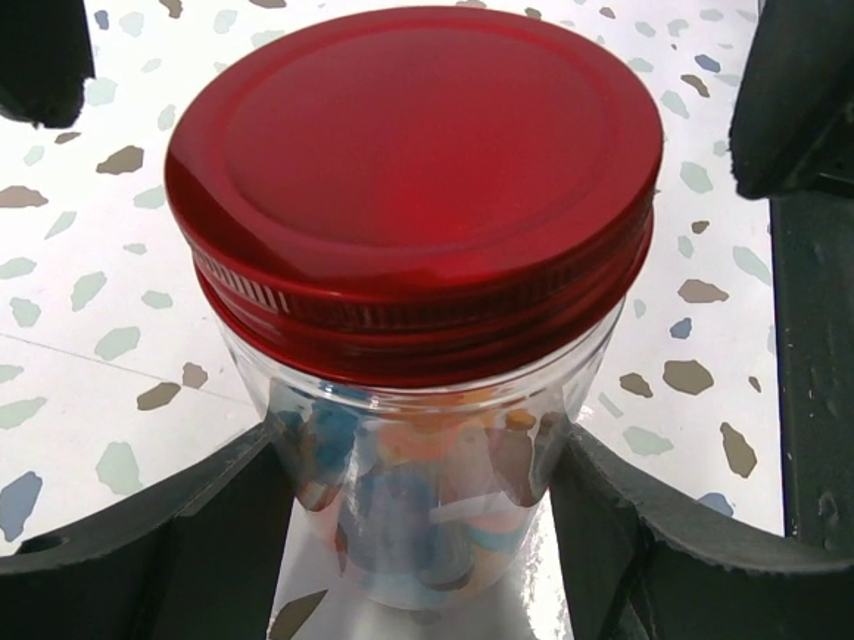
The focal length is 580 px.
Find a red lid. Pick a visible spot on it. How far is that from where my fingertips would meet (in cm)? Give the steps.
Where the fingertips would meet: at (422, 427), depth ~ 14.8 cm
Red lid: at (410, 192), depth ~ 6.4 cm
Forward = object depth - fingertip depth = 6.4 - 14.8 = -8.4 cm
Right of the fingertips ~ 0.3 cm
Down from the fingertips ~ -4.0 cm
Straight-line distance = sqrt(forward**2 + right**2 + down**2) = sqrt((-8.4)**2 + 0.3**2 + (-4.0)**2) = 9.3 cm
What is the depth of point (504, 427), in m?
0.079
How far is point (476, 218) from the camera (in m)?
0.061
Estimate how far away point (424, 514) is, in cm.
9.8
